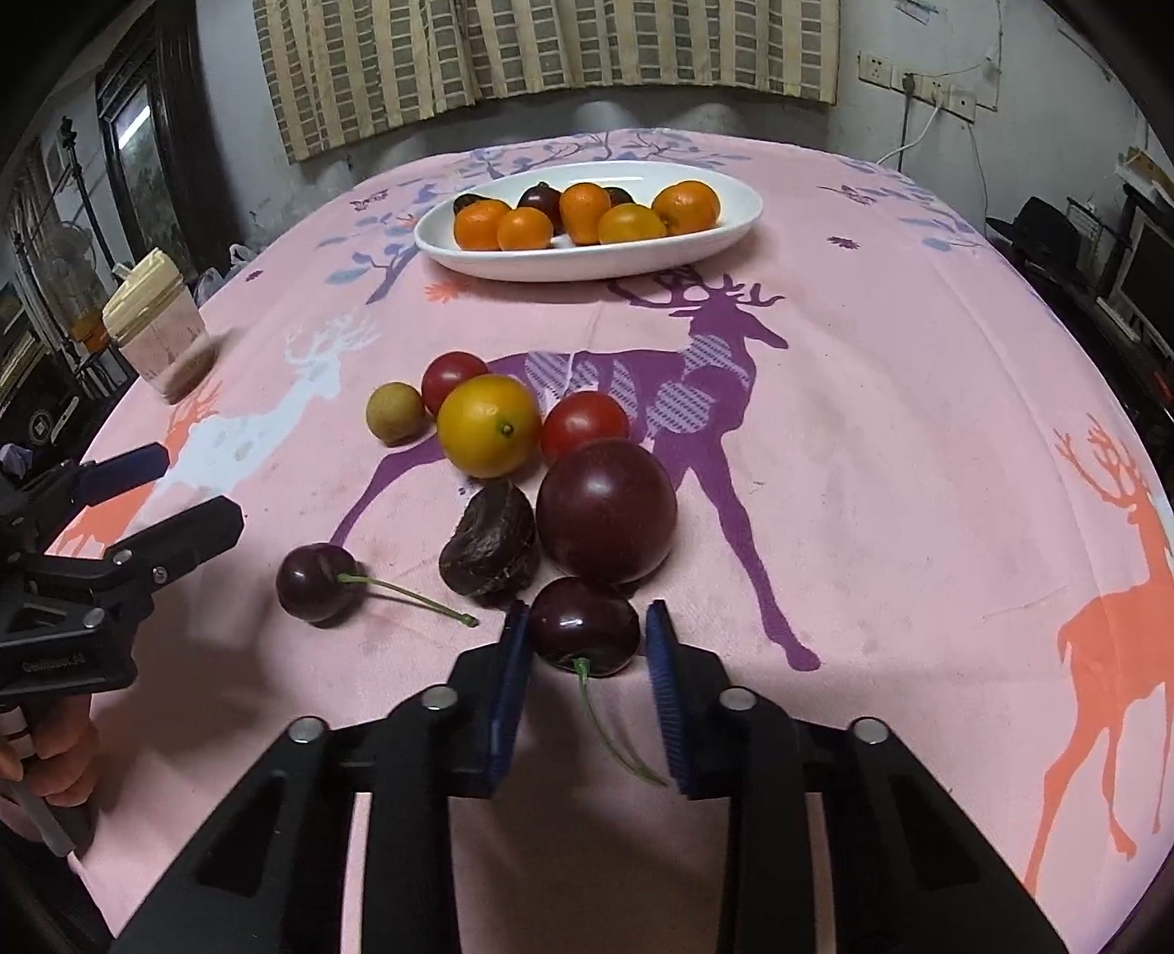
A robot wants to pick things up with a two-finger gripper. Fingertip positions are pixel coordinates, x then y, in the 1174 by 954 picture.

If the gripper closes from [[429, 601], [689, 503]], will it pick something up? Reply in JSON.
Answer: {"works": true}

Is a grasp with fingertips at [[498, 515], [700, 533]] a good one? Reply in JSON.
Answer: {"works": false, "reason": "finger_hits_object"}

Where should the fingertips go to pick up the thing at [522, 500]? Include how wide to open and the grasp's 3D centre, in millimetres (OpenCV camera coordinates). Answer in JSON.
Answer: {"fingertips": [[421, 594], [699, 508]], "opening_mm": 90, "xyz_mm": [-9, 16, 134]}

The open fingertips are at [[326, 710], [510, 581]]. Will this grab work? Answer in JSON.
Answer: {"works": false, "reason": "misses"}

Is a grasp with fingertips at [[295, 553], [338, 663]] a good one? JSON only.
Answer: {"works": true}

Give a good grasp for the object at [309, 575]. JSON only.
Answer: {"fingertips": [[292, 539], [380, 658]]}

